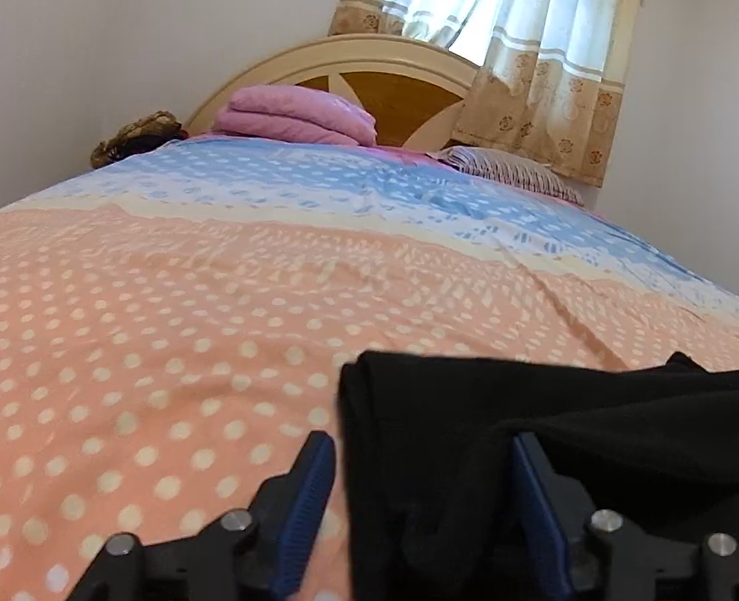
<question>Between the rounded wooden headboard at (389, 80) and the peach dotted cover at (94, 349), which is further from where the shot was taken?</question>
<answer>rounded wooden headboard</answer>
<question>Looking at this photo, what's the depth of the surface at (272, 578)? Answer in metres. Number only.</question>
<answer>0.06</answer>
<question>Which is the more distant of the surface at (494, 461) and the striped pillow at (510, 171)?</question>
<answer>striped pillow at (510, 171)</answer>
<question>How far is the striped pillow at (510, 171) to the rounded wooden headboard at (389, 80)? Answer in metres. Number only.</question>
<answer>0.68</answer>
<question>Of the surface at (447, 208) and the surface at (598, 27), is the latter farther from the camera? True or false?</question>
<answer>True</answer>
<question>what is distance between the folded pink blanket at (298, 111) and the surface at (520, 81)
Answer in metres. Number only.</question>
<answer>1.04</answer>
<question>Distance from the peach dotted cover at (94, 349) to the surface at (494, 461)? Answer in metres. Number only.</question>
<answer>0.20</answer>
<question>is the surface at (520, 81) nearer to camera compared to the folded pink blanket at (298, 111)
True or false?</question>
<answer>False</answer>
